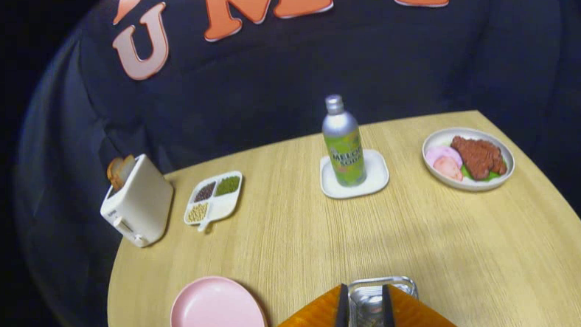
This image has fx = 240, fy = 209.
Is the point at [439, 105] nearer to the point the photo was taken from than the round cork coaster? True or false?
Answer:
I can't tell, because I don't see any round cork coaster.
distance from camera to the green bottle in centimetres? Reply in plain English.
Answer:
The distance between the lens and the green bottle is 38.6 cm.
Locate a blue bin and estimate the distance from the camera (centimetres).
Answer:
I can't spot any blue bin.
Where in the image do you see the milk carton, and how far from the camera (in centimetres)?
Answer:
I can't spot any milk carton.
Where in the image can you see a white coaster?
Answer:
[370, 184]
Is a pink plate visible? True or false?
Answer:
true
